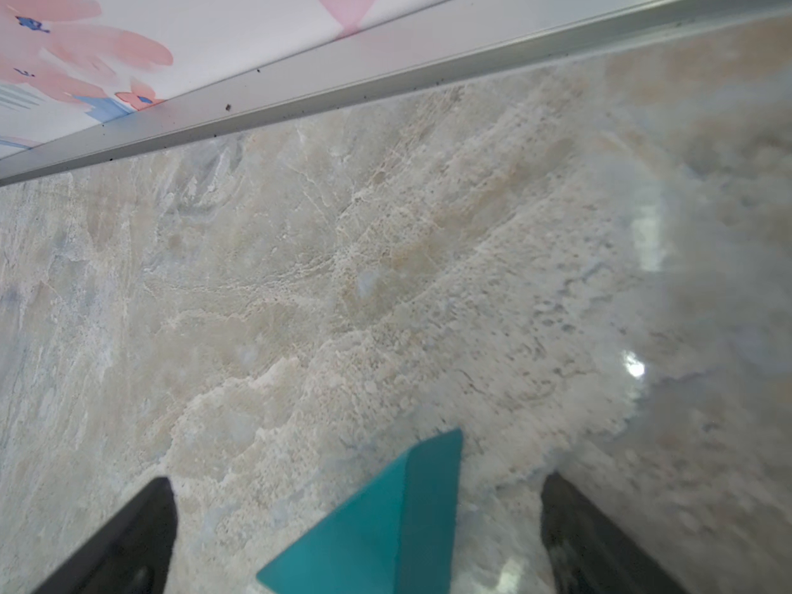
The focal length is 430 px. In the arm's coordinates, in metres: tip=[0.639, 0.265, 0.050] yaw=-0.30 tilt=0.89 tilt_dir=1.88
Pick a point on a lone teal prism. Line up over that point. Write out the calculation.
Lone teal prism: pixel (375, 548)
Going straight down, the gripper lands at: (367, 499)
Offset right in the picture ≈ 0.003 m
Offset up in the picture ≈ -0.009 m
Picture right, in the arm's axes = (cos(yaw), sin(yaw)) = (cos(-0.30), sin(-0.30)) = (0.955, -0.296)
Picture up, in the arm's axes = (-sin(yaw), cos(yaw)) = (0.296, 0.955)
Move = offset right · picture right + offset up · picture up = 0.003 · (0.955, -0.296) + (-0.009) · (0.296, 0.955) = (0.000, -0.009) m
New position = tip + move = (0.639, 0.265) + (0.000, -0.009) = (0.639, 0.256) m
Distance to move = √(0.000² + (-0.009)²) = 0.009 m
Lined up already (within 0.02 m)? 0.009 < 0.02, so yes
